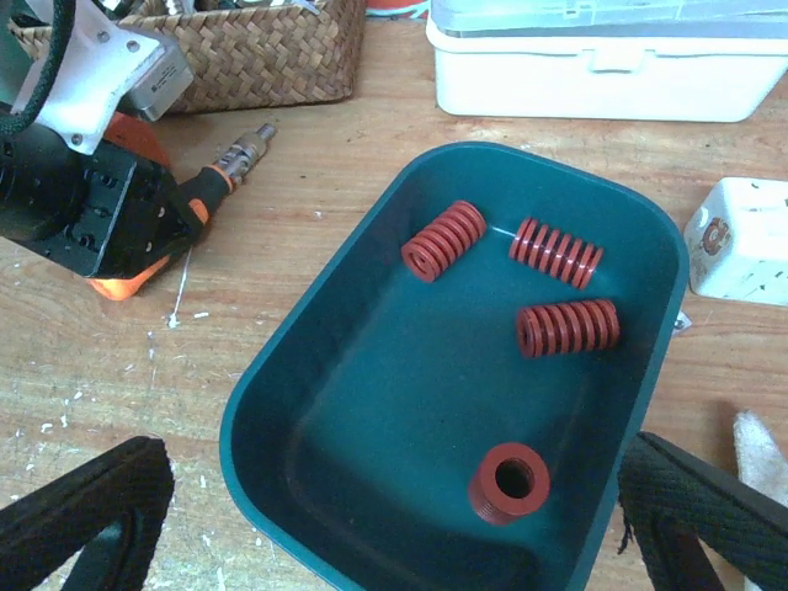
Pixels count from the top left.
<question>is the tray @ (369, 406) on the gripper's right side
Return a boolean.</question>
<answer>false</answer>
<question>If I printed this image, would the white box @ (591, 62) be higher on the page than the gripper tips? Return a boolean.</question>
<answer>true</answer>
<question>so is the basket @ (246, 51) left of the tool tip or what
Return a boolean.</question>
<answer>true</answer>
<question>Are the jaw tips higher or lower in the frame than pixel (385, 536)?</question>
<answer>higher</answer>
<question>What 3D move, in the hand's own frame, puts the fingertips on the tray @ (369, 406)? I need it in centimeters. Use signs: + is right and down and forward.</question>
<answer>-1.5, 10.9, 14.4</answer>
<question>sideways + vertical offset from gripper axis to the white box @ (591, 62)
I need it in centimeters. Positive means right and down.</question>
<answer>13.9, -6.7</answer>
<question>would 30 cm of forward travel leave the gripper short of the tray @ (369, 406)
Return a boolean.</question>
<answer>false</answer>
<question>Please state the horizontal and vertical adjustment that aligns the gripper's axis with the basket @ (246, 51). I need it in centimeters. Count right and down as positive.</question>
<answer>-11.9, -7.4</answer>
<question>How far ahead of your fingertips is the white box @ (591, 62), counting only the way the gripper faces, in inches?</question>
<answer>12.3</answer>
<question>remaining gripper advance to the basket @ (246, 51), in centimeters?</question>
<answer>34.1</answer>
